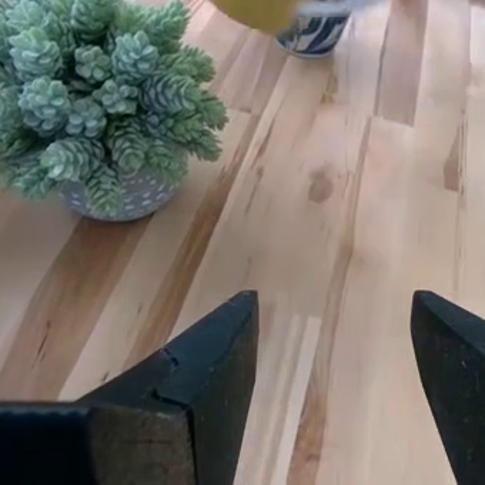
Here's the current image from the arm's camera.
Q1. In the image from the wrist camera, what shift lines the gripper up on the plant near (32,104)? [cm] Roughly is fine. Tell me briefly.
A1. The move is 13 cm left and 4 cm up.

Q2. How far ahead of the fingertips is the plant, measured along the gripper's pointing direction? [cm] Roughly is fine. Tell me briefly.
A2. About 11 cm, forward only.

